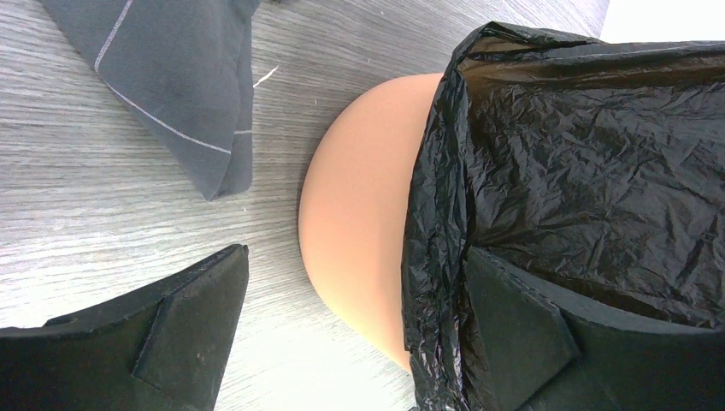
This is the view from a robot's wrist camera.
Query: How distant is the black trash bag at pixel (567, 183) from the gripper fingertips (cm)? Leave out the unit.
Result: 8.1
